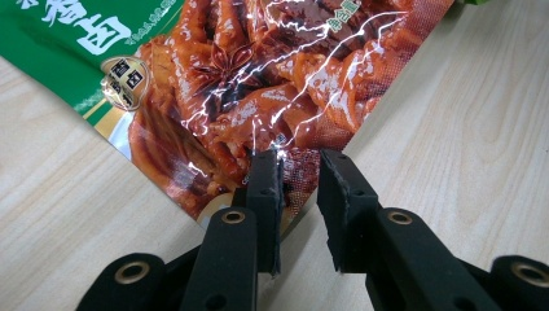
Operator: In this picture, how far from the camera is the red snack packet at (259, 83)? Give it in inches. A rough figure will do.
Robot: 5 inches.
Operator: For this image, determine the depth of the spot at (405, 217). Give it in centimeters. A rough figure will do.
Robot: 7 centimeters.
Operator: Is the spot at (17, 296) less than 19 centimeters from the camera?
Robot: Yes.
